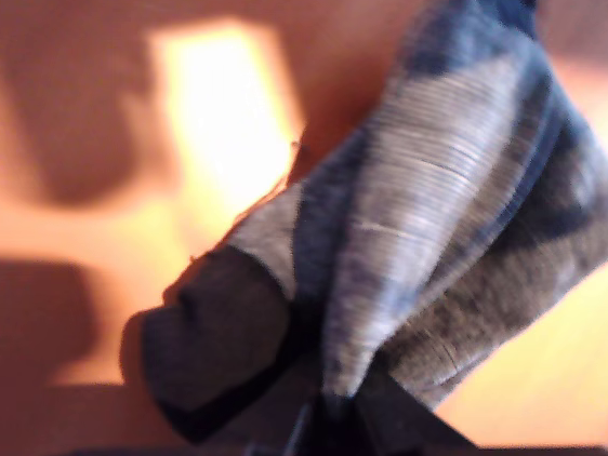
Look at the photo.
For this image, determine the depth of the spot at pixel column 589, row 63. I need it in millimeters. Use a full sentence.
Measured from the camera, the spot at pixel column 589, row 63 is 162 millimetres away.

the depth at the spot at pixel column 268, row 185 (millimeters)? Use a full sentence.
The distance between the lens and the spot at pixel column 268, row 185 is 128 millimetres.

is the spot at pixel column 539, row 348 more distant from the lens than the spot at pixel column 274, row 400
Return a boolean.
True

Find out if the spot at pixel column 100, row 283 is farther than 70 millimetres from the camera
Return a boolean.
True

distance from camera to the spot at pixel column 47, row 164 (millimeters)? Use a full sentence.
Seen from the camera, the spot at pixel column 47, row 164 lies at a depth of 112 millimetres.

